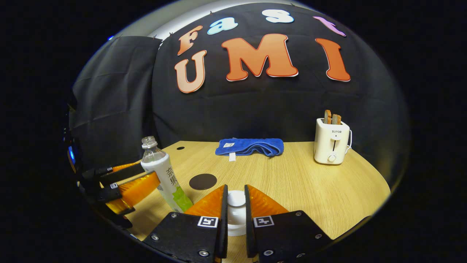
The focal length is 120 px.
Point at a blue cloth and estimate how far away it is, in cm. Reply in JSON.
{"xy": [250, 147], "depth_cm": 48.0}
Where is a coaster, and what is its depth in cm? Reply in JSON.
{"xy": [203, 181], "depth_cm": 32.4}
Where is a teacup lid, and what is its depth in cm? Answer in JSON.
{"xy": [236, 213], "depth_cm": 9.1}
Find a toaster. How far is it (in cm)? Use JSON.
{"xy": [331, 145], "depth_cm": 25.8}
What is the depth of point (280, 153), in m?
0.427
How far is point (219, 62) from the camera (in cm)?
50.1
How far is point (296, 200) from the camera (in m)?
0.194
